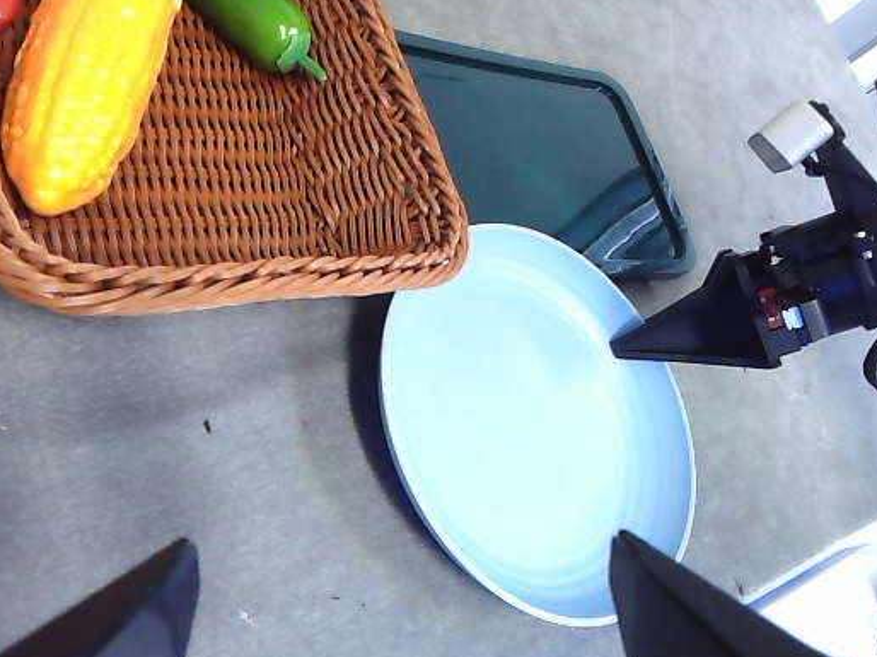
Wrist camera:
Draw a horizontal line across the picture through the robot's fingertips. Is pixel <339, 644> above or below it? below
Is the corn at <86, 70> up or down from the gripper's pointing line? up
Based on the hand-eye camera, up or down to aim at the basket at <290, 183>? up
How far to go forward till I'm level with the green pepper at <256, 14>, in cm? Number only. 27.3
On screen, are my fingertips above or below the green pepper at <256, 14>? below
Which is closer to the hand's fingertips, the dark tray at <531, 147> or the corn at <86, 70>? corn
